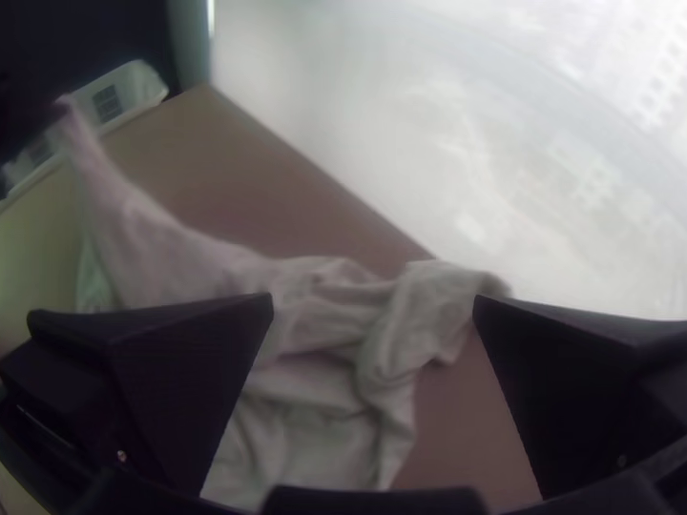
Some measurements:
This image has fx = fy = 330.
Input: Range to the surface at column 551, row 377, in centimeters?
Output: 6.2
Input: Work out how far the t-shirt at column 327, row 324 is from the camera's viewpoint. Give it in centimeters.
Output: 34.1
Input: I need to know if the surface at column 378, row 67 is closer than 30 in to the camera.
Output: yes
